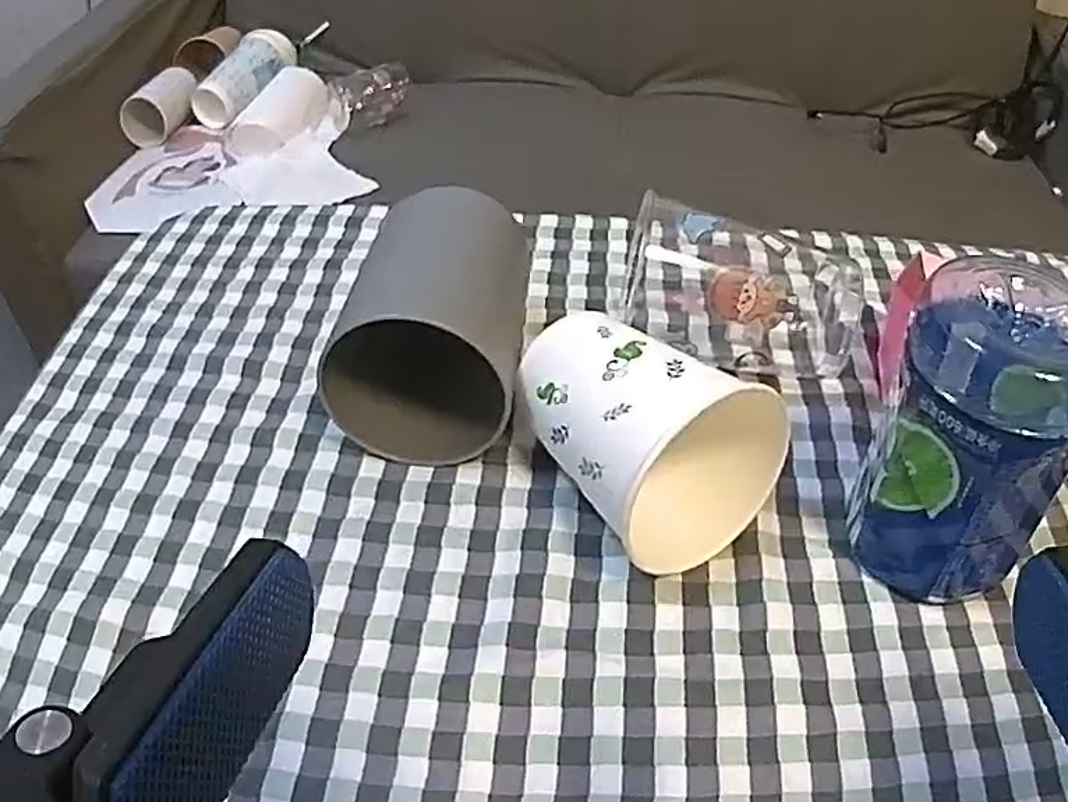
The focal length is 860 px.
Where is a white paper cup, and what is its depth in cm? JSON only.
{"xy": [642, 469], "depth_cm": 25.2}
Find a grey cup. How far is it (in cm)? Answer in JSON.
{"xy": [417, 299], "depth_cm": 28.7}
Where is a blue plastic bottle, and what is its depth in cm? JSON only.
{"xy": [1014, 361], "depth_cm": 23.7}
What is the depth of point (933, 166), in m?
1.05
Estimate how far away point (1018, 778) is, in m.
0.23
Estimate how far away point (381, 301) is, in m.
0.28
